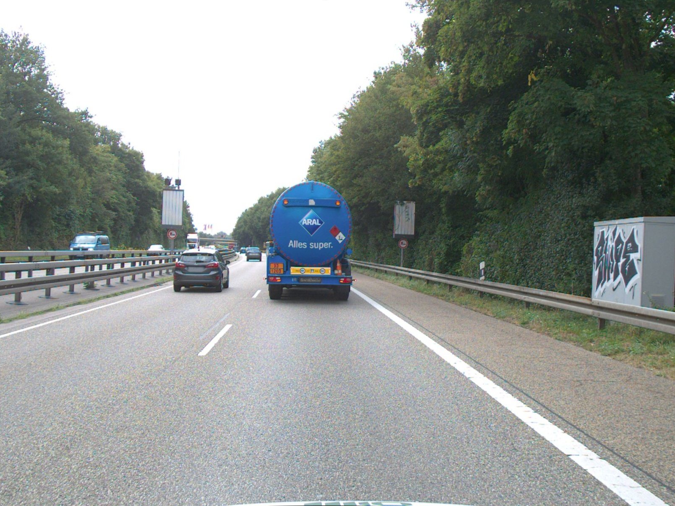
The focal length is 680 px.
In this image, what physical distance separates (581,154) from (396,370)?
11.3 metres

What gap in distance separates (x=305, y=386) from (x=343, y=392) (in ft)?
1.68

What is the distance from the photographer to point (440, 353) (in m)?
10.3

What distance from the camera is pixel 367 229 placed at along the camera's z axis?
69.0 m

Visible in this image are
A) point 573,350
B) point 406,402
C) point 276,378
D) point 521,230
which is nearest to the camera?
point 406,402

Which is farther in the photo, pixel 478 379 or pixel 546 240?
pixel 546 240

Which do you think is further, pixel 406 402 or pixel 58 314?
pixel 58 314

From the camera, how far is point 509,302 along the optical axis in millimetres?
19855

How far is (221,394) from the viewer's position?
7228 mm

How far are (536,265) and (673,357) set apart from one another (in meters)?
10.8

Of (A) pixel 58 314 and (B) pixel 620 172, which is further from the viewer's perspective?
(B) pixel 620 172

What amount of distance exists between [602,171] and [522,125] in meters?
2.39

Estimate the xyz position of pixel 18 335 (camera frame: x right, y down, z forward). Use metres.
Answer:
(-5.53, 1.35, 11.69)

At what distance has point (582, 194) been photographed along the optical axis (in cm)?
1810

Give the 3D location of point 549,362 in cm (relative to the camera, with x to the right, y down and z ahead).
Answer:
(298, 147, 963)

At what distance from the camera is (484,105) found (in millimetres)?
21209

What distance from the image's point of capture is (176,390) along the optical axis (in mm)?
7378

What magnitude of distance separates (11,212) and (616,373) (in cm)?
6357

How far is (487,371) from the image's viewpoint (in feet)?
29.2

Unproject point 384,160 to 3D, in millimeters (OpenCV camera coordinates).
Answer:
(2667, -4967, 38621)

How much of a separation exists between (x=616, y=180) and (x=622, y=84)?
2.22 meters

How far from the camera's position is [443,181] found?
3047cm

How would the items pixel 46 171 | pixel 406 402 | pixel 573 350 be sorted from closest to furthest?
pixel 406 402
pixel 573 350
pixel 46 171
